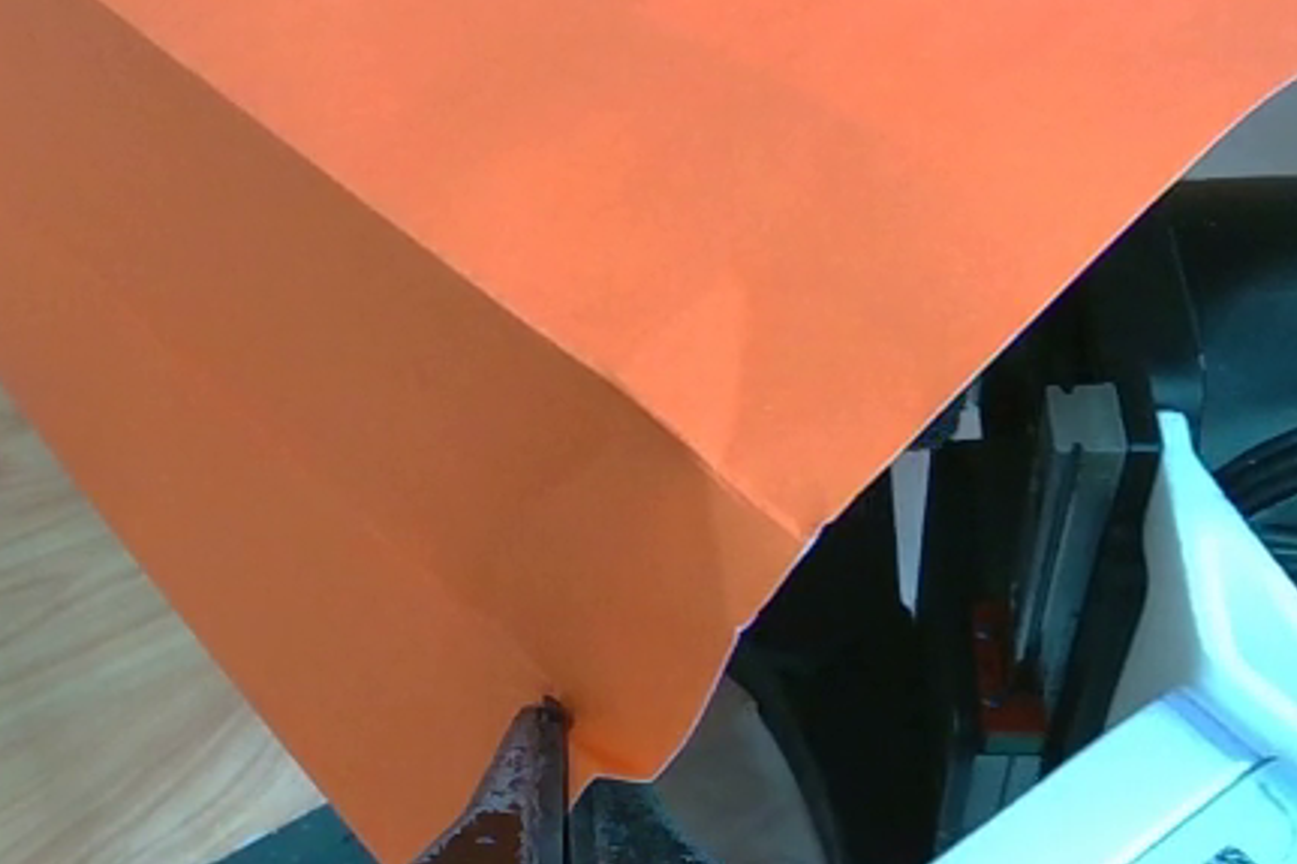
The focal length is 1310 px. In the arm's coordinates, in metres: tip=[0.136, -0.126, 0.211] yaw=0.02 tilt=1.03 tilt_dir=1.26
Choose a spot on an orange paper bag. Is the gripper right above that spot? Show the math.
Orange paper bag: at (489, 188)
Spot straight below the gripper: (172, 677)
Error right in the picture: about -0.022 m, after correcting for the viewing angle (in raw pixels, the point is right of the landing spot)
Error up in the picture: about 0.051 m
Picture right, in the arm's axes = (cos(yaw), sin(yaw)) = (cos(0.02), sin(0.02)) = (1.000, 0.020)
Picture up, in the arm's axes = (-sin(yaw), cos(yaw)) = (-0.020, 1.000)
Move = error right * picture right + error up * picture up = -0.022 * (1.000, 0.020) + 0.051 * (-0.020, 1.000) = (-0.023, 0.051) m
Goal = tip + move = (0.136, -0.126) + (-0.023, 0.051) = (0.113, -0.075) m
Distance to move = sqrt((-0.023)^2 + 0.051^2) = 0.056 m
Lined up (within 0.02 m)? 0.056 >= 0.02, so no
